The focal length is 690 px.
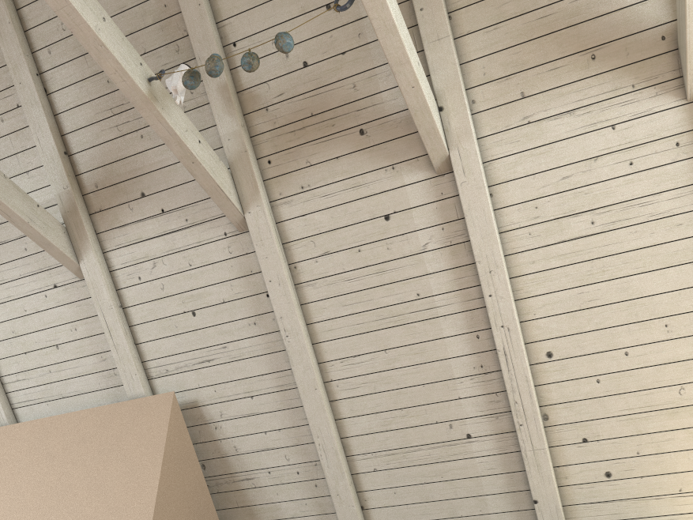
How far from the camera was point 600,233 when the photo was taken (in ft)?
5.82

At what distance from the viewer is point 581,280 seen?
1805mm

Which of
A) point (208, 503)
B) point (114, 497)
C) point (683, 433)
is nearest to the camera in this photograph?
point (683, 433)

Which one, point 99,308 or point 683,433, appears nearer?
point 683,433

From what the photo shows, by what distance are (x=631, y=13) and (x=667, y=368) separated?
86 centimetres

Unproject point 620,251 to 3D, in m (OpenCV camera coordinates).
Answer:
(0.69, -0.02, 1.77)

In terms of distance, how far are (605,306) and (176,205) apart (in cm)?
125

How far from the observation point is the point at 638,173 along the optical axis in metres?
1.73

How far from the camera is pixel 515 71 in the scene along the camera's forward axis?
1.78 m

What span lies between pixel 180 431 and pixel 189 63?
1.08m

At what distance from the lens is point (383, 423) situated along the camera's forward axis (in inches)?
80.0

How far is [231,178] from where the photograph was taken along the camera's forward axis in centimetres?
200

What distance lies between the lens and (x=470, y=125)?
179 centimetres

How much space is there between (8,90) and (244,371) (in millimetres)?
1125

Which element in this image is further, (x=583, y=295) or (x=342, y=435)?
(x=342, y=435)

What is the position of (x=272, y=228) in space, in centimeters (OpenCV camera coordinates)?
(-21, -9, 199)

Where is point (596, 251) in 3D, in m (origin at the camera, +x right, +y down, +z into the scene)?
(0.63, -0.02, 1.78)

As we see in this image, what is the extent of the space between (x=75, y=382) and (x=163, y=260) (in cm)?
58

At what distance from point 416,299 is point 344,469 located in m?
0.57

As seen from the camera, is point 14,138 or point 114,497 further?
point 14,138

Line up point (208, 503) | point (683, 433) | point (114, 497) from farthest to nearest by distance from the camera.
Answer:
point (208, 503)
point (114, 497)
point (683, 433)

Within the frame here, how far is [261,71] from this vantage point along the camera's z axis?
1.97m

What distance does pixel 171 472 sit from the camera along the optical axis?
2028 mm
